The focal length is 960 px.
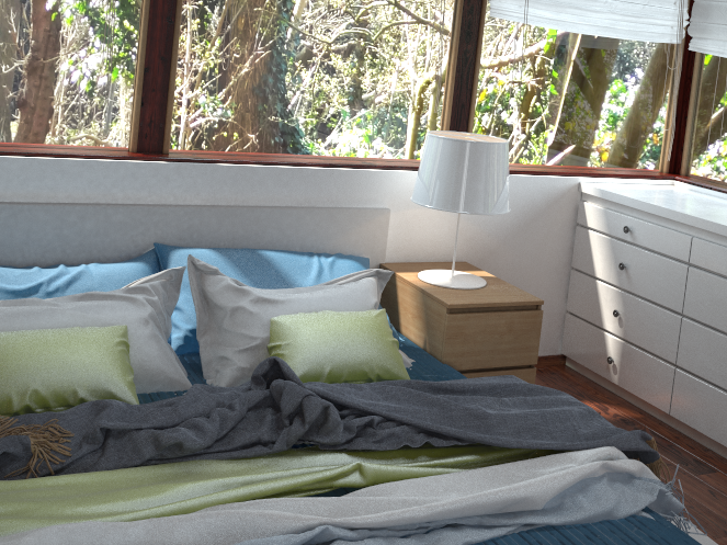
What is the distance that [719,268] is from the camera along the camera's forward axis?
145 inches

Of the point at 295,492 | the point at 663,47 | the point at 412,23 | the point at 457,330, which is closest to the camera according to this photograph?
the point at 295,492

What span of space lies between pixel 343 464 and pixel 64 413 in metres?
0.74

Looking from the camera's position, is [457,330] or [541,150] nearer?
[457,330]

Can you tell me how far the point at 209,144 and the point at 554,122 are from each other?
1.67 metres

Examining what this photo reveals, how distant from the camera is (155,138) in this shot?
12.2ft

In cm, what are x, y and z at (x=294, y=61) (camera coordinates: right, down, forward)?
(-29, -86, 387)

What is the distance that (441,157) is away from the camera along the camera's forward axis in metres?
3.67

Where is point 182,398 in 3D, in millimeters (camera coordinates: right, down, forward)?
(-473, 322, 2658)

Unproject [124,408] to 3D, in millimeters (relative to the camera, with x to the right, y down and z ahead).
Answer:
(-617, 342, 2634)

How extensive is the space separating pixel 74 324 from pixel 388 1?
6.13 ft

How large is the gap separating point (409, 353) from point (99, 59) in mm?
1594

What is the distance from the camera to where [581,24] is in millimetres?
4353

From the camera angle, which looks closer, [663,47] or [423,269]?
[423,269]

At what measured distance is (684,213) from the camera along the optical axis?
3843mm

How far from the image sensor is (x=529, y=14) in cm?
422

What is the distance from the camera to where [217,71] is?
376cm

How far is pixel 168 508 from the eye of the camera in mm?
2250

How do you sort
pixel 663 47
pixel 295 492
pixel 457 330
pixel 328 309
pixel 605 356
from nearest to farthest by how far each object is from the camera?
1. pixel 295 492
2. pixel 328 309
3. pixel 457 330
4. pixel 605 356
5. pixel 663 47

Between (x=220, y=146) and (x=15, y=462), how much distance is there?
1698 millimetres

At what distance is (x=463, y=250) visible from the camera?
4.28 m

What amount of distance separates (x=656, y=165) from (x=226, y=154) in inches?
88.9

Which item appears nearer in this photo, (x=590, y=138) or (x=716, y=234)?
(x=716, y=234)
